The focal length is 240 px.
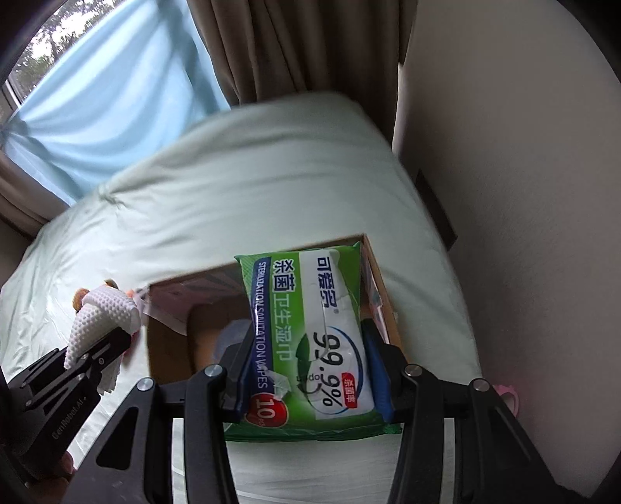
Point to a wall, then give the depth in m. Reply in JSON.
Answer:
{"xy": [504, 193], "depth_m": 0.329}

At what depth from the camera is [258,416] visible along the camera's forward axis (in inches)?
2.95

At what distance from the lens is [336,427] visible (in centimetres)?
7.5

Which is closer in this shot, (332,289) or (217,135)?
(332,289)

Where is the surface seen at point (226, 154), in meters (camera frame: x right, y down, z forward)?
(-0.206, -0.269, 0.509)

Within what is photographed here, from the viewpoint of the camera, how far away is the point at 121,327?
0.124 metres

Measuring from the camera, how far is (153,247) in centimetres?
44.7

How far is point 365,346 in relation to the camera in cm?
9.4

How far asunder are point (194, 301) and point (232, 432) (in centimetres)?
31.5

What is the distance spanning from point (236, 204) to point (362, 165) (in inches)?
10.28

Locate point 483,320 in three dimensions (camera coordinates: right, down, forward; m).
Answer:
(0.432, 0.137, 0.471)

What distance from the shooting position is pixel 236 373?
0.076 meters

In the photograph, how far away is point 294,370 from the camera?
0.278ft

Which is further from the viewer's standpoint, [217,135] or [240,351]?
[217,135]

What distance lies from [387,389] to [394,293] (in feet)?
0.926

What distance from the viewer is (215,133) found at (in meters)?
0.507

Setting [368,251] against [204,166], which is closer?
[368,251]

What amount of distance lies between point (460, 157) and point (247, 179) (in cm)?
48.8
